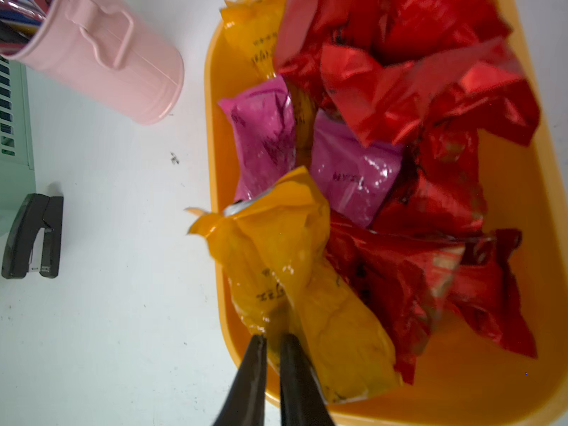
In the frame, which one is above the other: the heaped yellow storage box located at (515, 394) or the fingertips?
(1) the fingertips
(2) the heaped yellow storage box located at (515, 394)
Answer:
(1) the fingertips
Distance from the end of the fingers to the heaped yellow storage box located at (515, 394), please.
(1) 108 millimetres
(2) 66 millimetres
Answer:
(1) 108 millimetres
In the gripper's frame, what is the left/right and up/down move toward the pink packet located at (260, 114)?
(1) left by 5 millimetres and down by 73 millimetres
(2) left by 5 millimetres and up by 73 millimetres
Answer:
(2) left by 5 millimetres and up by 73 millimetres
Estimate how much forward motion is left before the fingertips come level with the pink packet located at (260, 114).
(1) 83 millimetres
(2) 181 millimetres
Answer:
(1) 83 millimetres
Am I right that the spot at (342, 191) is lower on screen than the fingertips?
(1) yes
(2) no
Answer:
(2) no
